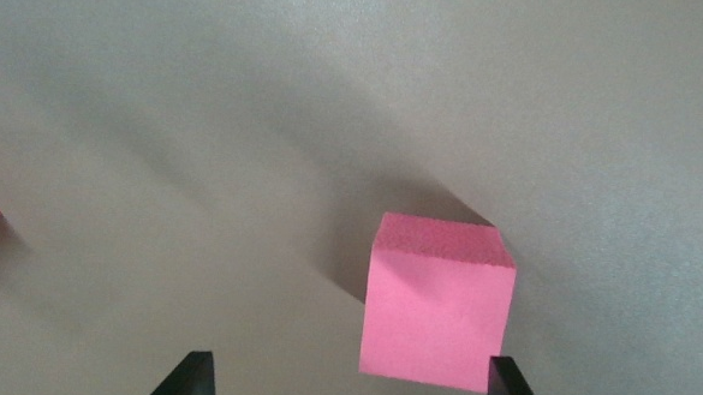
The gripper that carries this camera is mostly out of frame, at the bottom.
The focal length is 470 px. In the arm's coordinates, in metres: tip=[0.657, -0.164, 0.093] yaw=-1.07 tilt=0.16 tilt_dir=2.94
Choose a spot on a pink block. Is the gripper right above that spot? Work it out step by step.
Pink block: at (442, 276)
Spot straight below the gripper: (366, 328)
Gap right in the image ≈ 0.032 m
Gap up in the image ≈ 0.026 m
Image right, in the arm's axes = (cos(yaw), sin(yaw)) = (cos(-1.07), sin(-1.07)) = (0.480, -0.877)
Image up, in the arm's axes = (-sin(yaw), cos(yaw)) = (0.877, 0.480)
Move = gap right × image right + gap up × image up = 0.032 × (0.480, -0.877) + 0.026 × (0.877, 0.480) = (0.038, -0.016) m
Target = tip + move = (0.657, -0.164) + (0.038, -0.016) = (0.695, -0.180) m
Distance to move = √(0.038² + (-0.016)²) = 0.041 m
Lined up (within 0.02 m)? 0.041 ≥ 0.02, so no
